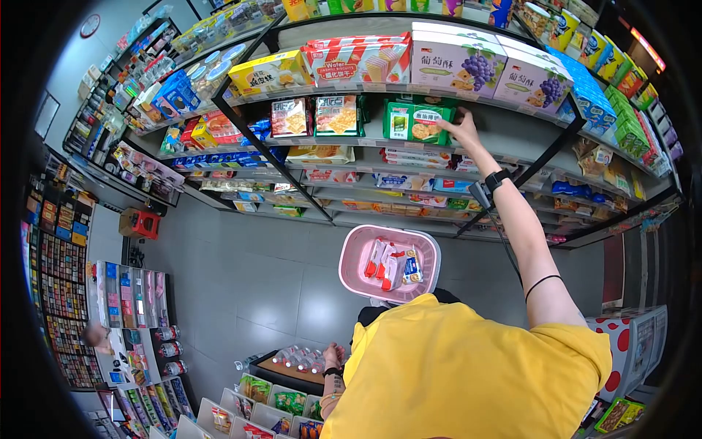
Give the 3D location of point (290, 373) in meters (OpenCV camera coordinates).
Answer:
(-0.459, 0.984, 1.094)

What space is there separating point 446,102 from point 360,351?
674 millimetres

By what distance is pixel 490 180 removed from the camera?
1.481 ft

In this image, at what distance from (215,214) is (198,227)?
28.3cm

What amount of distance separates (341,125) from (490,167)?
417mm

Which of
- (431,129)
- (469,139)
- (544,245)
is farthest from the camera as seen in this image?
(431,129)

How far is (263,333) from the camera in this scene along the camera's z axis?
152.9 centimetres

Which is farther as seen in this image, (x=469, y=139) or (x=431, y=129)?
(x=431, y=129)

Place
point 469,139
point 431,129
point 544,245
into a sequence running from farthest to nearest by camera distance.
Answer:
point 431,129
point 469,139
point 544,245

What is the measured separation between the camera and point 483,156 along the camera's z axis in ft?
1.50

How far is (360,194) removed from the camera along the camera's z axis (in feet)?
3.79

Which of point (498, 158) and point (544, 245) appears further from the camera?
point (498, 158)

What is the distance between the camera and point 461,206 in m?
1.06

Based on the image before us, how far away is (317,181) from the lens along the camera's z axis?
3.344 ft

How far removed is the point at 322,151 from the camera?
792mm

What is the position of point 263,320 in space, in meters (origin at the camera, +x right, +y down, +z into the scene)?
(-0.831, 0.869, 1.573)

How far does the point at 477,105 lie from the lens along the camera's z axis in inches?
25.67

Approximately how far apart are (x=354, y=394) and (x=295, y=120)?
0.71 metres

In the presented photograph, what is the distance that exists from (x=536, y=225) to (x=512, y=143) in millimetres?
396

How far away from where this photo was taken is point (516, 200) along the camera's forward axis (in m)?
0.40

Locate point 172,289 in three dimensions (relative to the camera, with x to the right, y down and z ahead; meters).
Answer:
(-2.083, 0.805, 1.660)

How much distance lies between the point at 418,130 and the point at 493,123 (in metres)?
0.32

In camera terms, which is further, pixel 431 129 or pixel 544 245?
pixel 431 129
